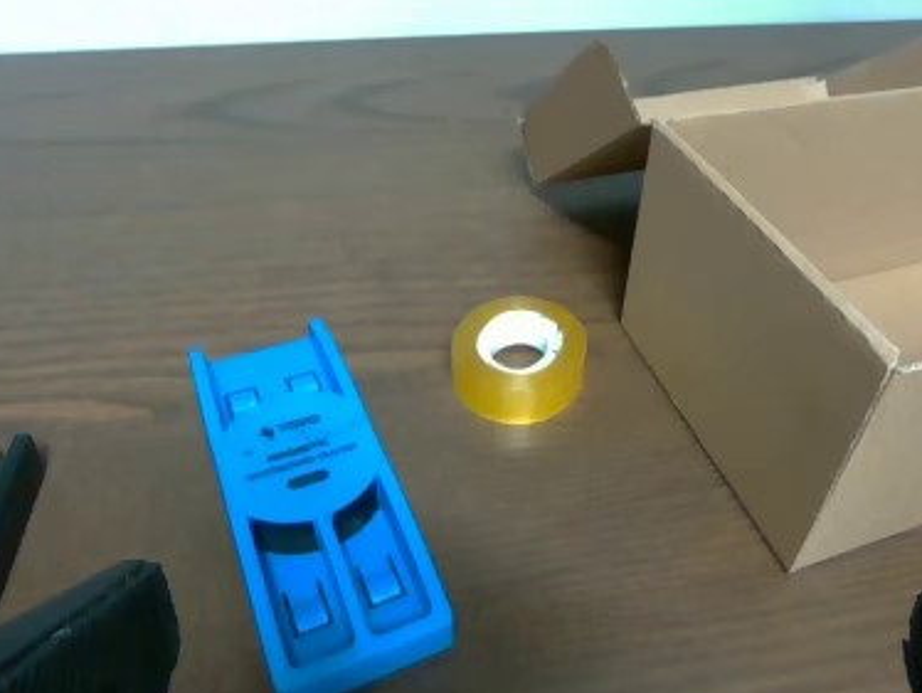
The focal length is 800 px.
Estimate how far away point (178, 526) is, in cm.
26.8
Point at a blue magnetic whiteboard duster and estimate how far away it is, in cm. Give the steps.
Location: (351, 607)
Opposite edges: (235, 536), (399, 489)
Apparent size = √((399 − 235)² + (536 − 489)²) = 171 px
Actual size ≈ 5.0 cm
Distance = focal length × actual size ÷ apparent size = 800 × 5.0 ÷ 171 = 23.4 cm
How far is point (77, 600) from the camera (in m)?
0.080
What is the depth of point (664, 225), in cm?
30.1
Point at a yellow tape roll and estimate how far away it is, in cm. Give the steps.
Location: (511, 395)
Opposite edges: (452, 360), (585, 360)
Apparent size = 585 − 452 = 133 px
Actual size ≈ 5.3 cm
Distance = focal length × actual size ÷ apparent size = 800 × 5.3 ÷ 133 = 31.9 cm
